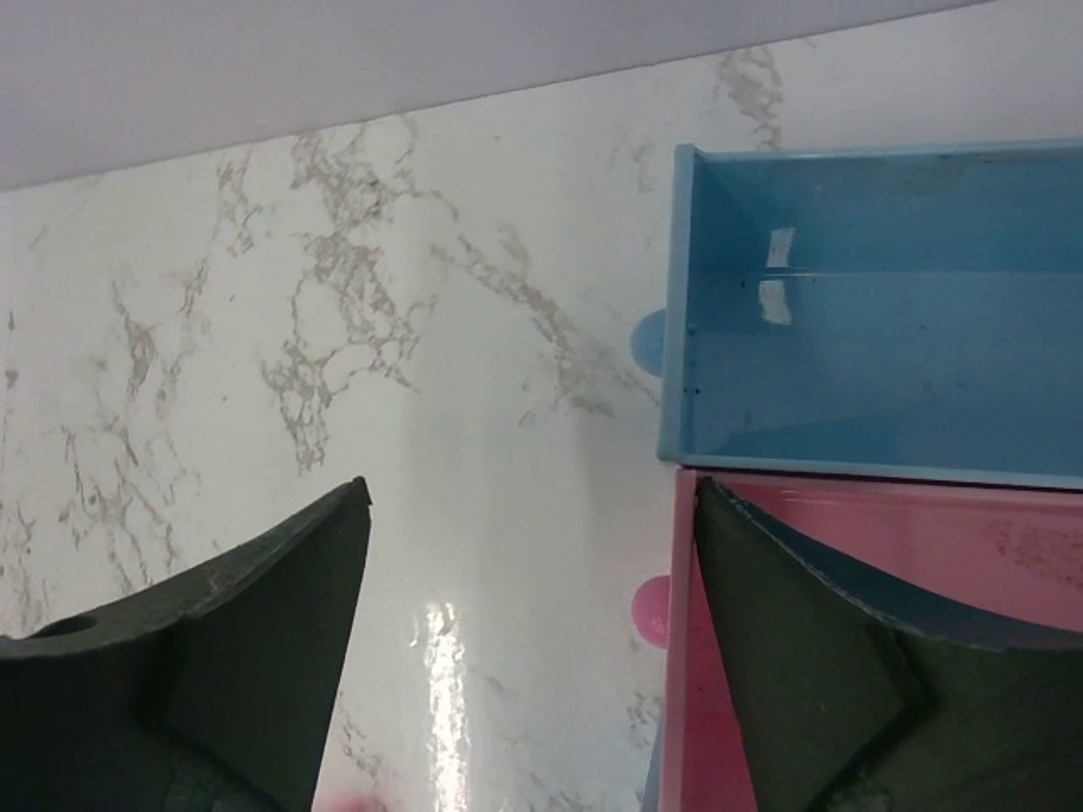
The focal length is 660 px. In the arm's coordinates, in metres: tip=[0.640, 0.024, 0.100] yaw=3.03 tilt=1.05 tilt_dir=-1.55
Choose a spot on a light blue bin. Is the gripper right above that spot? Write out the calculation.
Light blue bin: pixel (880, 305)
Where the gripper would land: (582, 507)
Error right in the picture ≈ 0.095 m
Error up in the picture ≈ 0.059 m
Picture right, in the arm's axes = (cos(yaw), sin(yaw)) = (cos(3.03), sin(3.03)) = (-0.994, 0.111)
Picture up, in the arm's axes = (-sin(yaw), cos(yaw)) = (-0.111, -0.994)
Move = error right · picture right + error up · picture up = 0.095 · (-0.994, 0.111) + 0.059 · (-0.111, -0.994) = (-0.101, -0.048) m
New position = tip + move = (0.640, 0.024) + (-0.101, -0.048) = (0.539, -0.024) m
Length of the move = √((-0.101)² + (-0.048)²) = 0.112 m
Lined up (within 0.02 m)? 0.112 ≥ 0.02, so no
